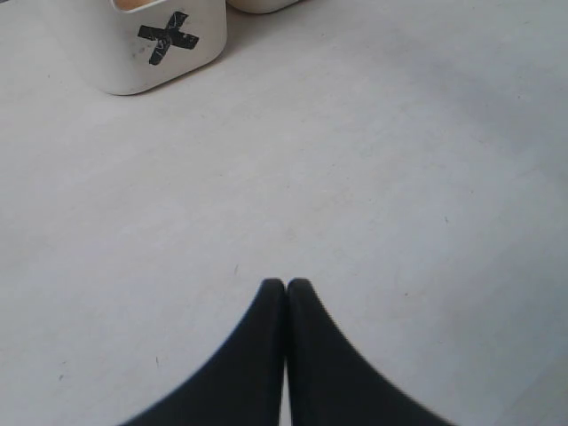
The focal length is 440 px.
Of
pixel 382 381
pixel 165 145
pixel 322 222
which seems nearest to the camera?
pixel 382 381

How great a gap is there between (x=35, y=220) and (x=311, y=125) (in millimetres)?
255

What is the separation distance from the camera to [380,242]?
0.350m

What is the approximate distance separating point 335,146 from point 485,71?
7.77 inches

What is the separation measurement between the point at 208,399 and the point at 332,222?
302 millimetres

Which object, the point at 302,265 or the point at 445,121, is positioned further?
the point at 445,121

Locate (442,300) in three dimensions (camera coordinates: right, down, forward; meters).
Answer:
(0.117, 0.079, 0.323)

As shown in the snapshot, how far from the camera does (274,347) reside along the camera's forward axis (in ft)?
0.274

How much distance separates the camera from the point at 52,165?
1.295 ft

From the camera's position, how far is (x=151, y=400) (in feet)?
0.934

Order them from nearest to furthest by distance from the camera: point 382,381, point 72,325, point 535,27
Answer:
point 382,381
point 72,325
point 535,27

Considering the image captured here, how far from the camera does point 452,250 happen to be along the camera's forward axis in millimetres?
347

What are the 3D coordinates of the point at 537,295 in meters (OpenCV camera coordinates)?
(0.188, 0.076, 0.326)

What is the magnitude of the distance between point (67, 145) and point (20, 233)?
0.094 meters

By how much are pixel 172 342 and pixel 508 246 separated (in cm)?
26.7

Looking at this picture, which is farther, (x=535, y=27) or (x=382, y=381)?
(x=535, y=27)

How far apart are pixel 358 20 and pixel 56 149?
359 mm

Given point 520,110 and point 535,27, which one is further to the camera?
point 535,27

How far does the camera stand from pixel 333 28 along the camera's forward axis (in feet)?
1.681

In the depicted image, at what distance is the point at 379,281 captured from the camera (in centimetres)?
33.1

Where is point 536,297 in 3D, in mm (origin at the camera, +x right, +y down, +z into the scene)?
(187, 77, 325)

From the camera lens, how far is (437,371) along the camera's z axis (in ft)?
0.969

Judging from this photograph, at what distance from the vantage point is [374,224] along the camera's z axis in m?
0.360
